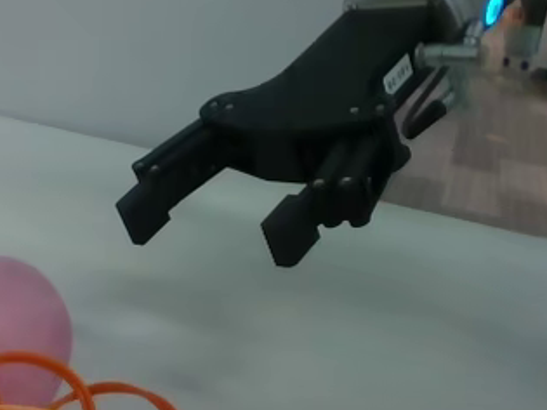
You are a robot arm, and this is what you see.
[request] Identify the one closer to the camera: the spot at pixel 79,9 or the spot at pixel 68,252.
[reply] The spot at pixel 68,252.
[request] Which is at less depth: the spot at pixel 223,396 or the spot at pixel 23,343?
[reply] The spot at pixel 23,343 is nearer the lens.
[request] what depth is the spot at pixel 257,30 at
In centimetres, please.
[reply] That's 75.8 cm.
[request] Is the spot at pixel 118,226 in excess of 90 cm from the lens? Yes or no?
[reply] no
